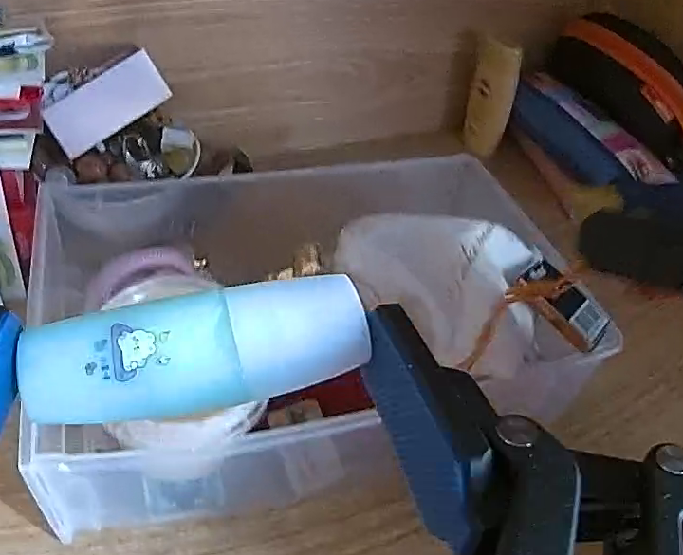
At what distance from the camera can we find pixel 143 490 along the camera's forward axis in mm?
198

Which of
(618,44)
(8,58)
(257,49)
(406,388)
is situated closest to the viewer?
(406,388)

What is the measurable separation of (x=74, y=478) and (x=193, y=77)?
298 millimetres

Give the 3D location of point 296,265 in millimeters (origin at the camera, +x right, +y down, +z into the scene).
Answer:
(-21, -6, 271)

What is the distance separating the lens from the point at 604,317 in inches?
10.00

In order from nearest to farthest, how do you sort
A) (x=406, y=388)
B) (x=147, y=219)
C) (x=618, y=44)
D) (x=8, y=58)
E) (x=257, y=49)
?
(x=406, y=388)
(x=8, y=58)
(x=147, y=219)
(x=257, y=49)
(x=618, y=44)

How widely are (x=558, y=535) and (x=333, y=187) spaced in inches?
10.86

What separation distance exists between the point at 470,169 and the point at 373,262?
0.125 m

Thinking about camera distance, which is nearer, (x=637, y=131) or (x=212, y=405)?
(x=212, y=405)

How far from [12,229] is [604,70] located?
45.7 centimetres

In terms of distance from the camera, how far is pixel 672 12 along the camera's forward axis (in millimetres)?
420

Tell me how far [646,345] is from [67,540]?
13.97 inches

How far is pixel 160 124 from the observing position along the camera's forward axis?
0.349m

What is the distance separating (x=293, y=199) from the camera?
1.059 feet

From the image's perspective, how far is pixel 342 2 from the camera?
398 millimetres

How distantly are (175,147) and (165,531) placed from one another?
0.226 metres

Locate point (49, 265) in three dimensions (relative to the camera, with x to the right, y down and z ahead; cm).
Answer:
(-13.2, -0.3, 24.3)

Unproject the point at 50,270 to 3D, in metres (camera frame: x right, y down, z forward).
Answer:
(-0.134, 0.000, 0.249)

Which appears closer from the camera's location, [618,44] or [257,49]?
[257,49]

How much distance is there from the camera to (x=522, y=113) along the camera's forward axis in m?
0.470

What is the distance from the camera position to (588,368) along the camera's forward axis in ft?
0.838

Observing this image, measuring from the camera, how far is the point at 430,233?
259 mm

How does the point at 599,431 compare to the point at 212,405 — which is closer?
the point at 212,405
